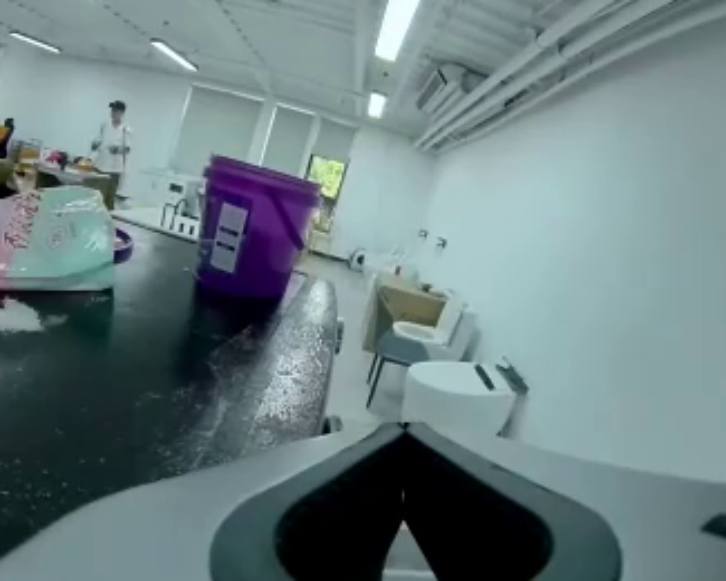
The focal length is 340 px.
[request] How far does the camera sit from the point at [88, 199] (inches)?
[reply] 12.2 inches.
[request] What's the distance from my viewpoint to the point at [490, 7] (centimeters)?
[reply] 177.0 centimeters.
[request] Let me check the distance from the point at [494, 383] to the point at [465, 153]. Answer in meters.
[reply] 3.150 meters.
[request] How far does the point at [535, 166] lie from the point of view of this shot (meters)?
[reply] 2.249 meters.
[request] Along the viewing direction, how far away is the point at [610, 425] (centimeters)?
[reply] 118.2 centimeters.
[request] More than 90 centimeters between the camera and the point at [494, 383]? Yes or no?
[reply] Yes.
